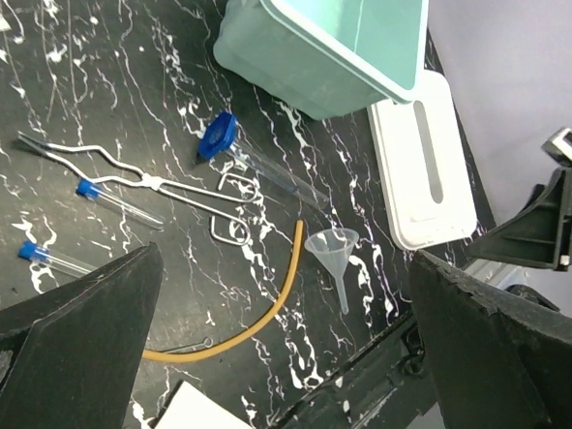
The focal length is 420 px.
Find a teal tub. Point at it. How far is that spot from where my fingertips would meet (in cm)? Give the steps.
Where the fingertips would meet: pixel (281, 250), depth ≈ 14.9 cm
Teal tub: pixel (321, 36), depth ≈ 37.6 cm
Forward = object depth − fingertip depth = 37.6 − 14.9 = 22.7 cm
Right of the fingertips ≈ 3.3 cm
Down from the fingertips ≈ -16.6 cm
Total distance = √(forward² + right² + down²) = √(22.7² + 3.3² + (-16.6)²) = 28.3 cm
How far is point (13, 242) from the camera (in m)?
0.331
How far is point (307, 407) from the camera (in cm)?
47.1
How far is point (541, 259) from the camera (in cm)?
41.4
